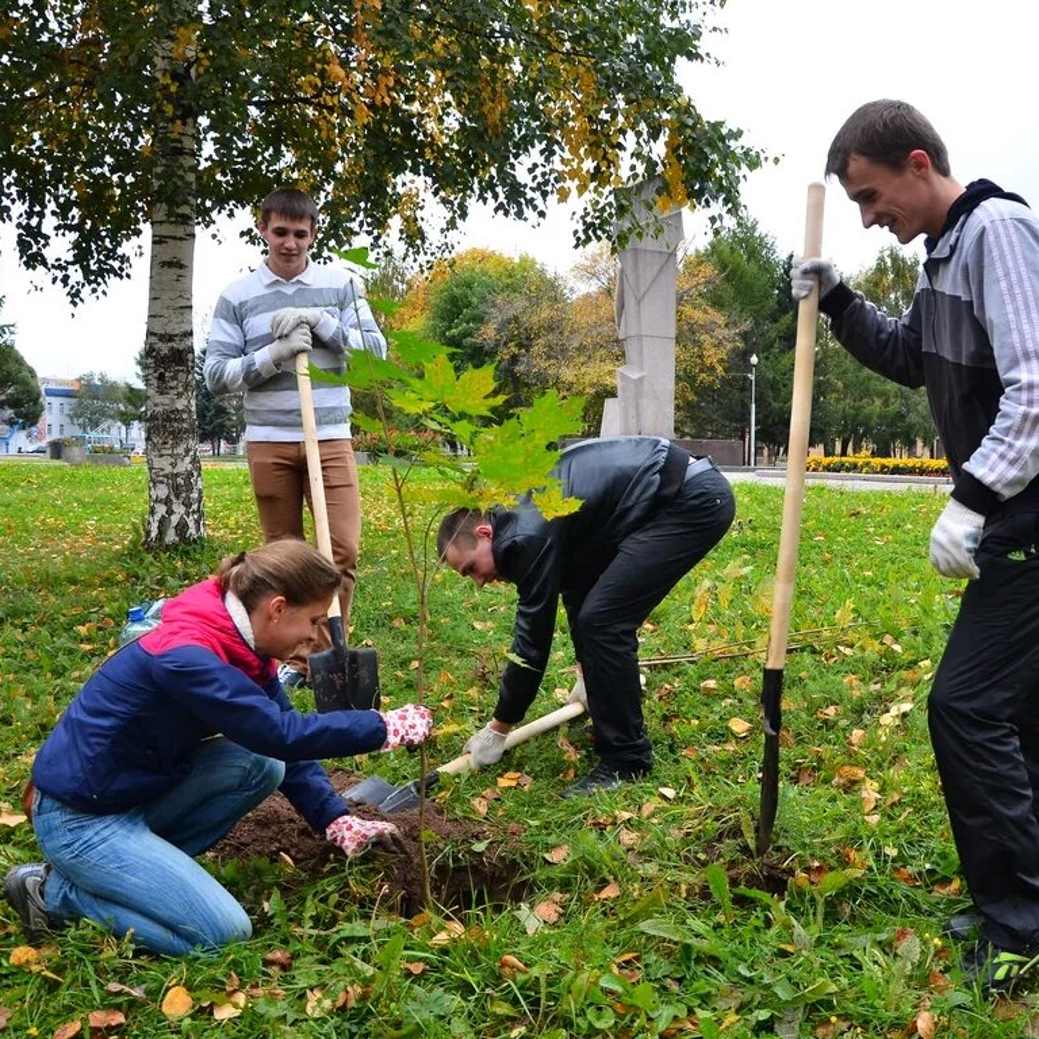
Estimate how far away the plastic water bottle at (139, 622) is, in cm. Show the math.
Opposite edges: (165, 598), (121, 646)
Physical span ≈ 21.9 cm
Apparent span = √((165 - 121)² + (646 - 598)²) = 65 px
Focal length ≈ 990 px
Depth = focal length · physical span / apparent span = 990 · 21.9 / 65 = 333.6 cm
